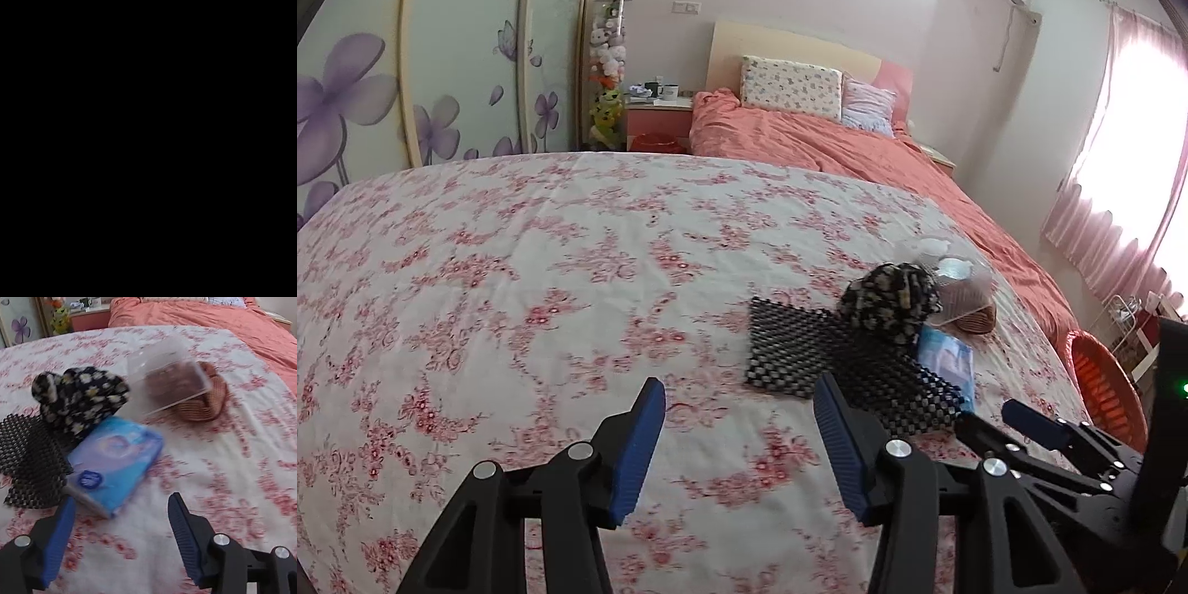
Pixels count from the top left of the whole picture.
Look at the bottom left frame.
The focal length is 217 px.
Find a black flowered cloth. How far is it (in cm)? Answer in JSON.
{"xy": [81, 397], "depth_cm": 16.1}
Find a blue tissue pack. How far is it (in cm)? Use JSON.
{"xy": [116, 460], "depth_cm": 14.8}
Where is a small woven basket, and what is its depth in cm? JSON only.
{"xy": [207, 401], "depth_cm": 17.2}
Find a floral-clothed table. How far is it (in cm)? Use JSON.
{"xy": [246, 471], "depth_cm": 15.2}
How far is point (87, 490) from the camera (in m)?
0.135
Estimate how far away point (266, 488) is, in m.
0.139
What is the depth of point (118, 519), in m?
0.139
